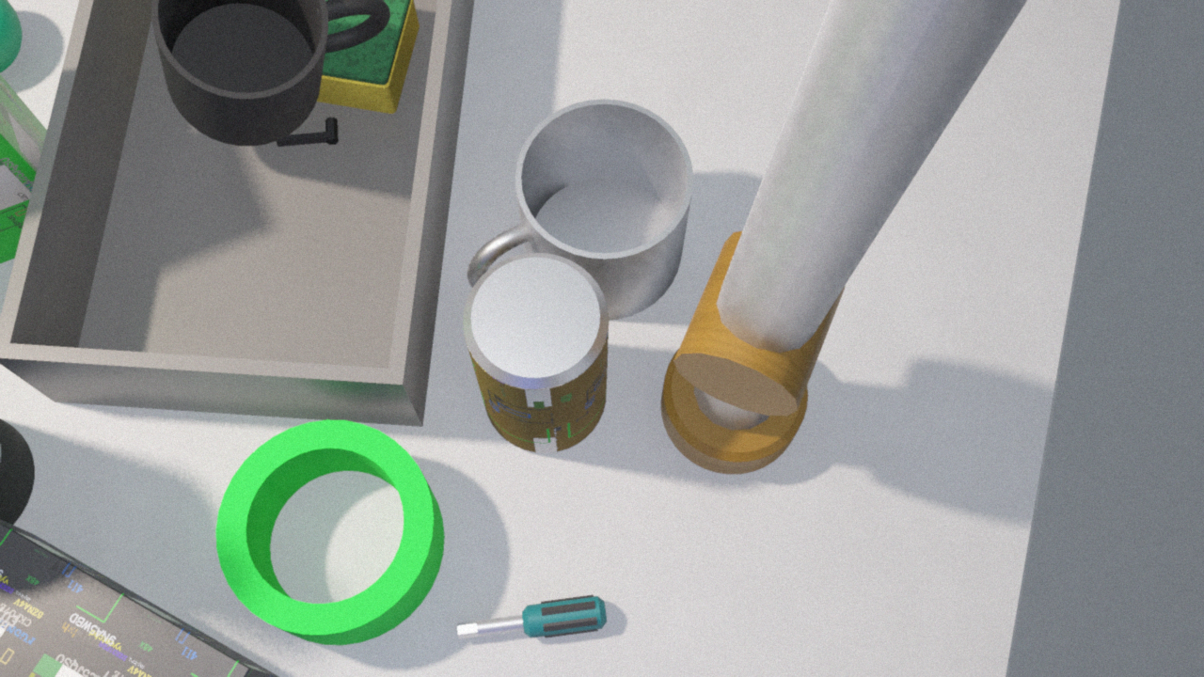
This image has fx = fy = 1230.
Depth to the mug seen at 253,60, please. Give it in centimeters. Spell it out.
Sixty-eight centimetres.
Let me know whether the screwdriver seen at 544,620 is farther from the camera than 77 centimetres. (Y/N)
N.
In this picture, how far from the camera is the spot at pixel 616,248 in centimeters? Spell it out.
Sixty-nine centimetres.
What is the true 3D distance from the can seen at 539,350 to the screwdriver seen at 544,620 in centimeters? Spell it out.
Fifteen centimetres.
What's the distance from my viewpoint to the spot at pixel 127,39 in centimeters? Spell it out.
Seventy-one centimetres.
What's the distance to the hex key seen at 313,137 from the camera position in centimeters? Spell it out.
Seventy-one centimetres.
How far into the scene is the can seen at 539,350, counting from the camera in centimeters? Spell it out.
Fifty-five centimetres.
